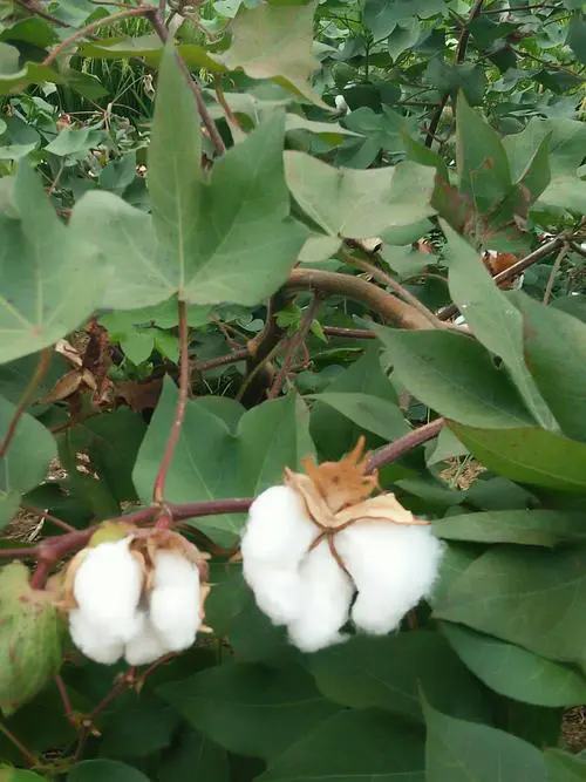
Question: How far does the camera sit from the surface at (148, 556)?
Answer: 38.6 centimetres

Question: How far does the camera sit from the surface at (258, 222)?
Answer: 46.2 centimetres

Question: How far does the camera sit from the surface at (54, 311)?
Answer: 41.6 centimetres

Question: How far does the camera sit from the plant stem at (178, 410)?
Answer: 45.0 centimetres

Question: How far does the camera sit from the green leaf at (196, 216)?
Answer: 46.6 centimetres

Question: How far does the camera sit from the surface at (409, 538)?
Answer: 39.4 centimetres

